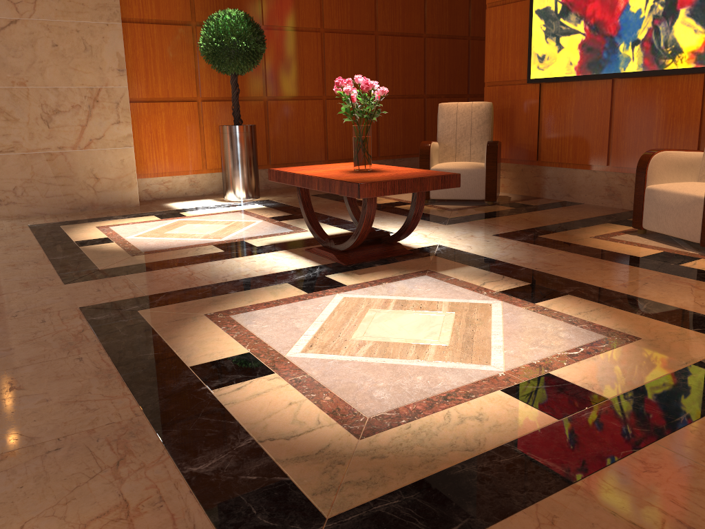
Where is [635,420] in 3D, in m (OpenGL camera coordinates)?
(0.84, -0.54, -1.81)

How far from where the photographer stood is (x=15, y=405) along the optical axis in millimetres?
2005

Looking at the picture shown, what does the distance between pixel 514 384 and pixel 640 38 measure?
4.02 meters

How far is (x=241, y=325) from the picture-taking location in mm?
2701

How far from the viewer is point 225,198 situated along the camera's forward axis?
6533 mm

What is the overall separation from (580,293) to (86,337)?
7.60 feet

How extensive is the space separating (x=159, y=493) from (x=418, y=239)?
10.1 ft

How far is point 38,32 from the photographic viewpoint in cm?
558

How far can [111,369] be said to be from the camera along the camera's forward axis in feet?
7.44

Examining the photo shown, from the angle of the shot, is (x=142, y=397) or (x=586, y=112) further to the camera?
(x=586, y=112)

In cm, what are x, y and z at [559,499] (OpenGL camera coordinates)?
(49, -62, -146)

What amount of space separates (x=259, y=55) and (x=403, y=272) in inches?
143

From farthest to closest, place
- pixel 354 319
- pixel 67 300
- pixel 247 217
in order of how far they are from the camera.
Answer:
pixel 247 217 → pixel 67 300 → pixel 354 319

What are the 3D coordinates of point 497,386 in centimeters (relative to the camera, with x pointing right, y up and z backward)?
(49, -49, -205)

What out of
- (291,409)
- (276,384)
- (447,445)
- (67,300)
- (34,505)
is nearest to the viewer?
(34,505)

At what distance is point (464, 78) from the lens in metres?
8.75

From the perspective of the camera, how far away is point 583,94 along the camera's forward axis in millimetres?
5558

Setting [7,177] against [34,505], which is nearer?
[34,505]

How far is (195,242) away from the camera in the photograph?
444 centimetres

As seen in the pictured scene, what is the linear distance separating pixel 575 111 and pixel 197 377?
4666 millimetres

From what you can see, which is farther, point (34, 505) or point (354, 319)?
point (354, 319)

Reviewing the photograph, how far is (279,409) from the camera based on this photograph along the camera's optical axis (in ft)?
6.34

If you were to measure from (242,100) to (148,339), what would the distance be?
16.3 ft
